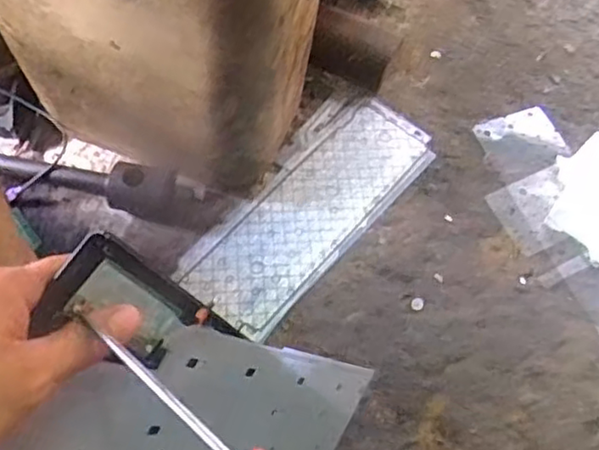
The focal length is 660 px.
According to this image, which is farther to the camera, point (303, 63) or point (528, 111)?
point (528, 111)

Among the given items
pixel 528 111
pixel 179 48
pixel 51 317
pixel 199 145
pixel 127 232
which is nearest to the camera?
pixel 51 317

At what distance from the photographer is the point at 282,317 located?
29.95 inches

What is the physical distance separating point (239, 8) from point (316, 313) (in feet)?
1.213

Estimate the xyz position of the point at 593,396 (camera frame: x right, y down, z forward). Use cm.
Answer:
(32.6, 19.0, 73.5)

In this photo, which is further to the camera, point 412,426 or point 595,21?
point 595,21

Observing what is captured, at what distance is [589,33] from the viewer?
953 mm

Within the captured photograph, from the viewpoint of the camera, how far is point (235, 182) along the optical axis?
0.788 meters

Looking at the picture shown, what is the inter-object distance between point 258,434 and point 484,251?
0.414 metres

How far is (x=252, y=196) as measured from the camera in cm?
82.9

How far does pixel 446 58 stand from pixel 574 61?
182 millimetres

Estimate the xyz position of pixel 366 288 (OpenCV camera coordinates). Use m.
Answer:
(0.079, 0.075, 0.788)

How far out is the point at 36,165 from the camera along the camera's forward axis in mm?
837

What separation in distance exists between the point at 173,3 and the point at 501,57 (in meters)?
0.561

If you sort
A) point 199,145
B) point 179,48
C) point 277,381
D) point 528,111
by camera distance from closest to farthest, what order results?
point 277,381
point 179,48
point 199,145
point 528,111

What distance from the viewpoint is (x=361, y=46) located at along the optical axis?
2.909 ft

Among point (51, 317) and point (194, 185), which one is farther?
point (194, 185)

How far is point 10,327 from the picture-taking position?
28.4 centimetres

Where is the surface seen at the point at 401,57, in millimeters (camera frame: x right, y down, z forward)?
(145, -238, 935)

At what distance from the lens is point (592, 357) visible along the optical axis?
29.68 inches

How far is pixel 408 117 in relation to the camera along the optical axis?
0.892 metres

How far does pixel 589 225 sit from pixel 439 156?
204 mm

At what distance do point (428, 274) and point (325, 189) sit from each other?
16.6 centimetres
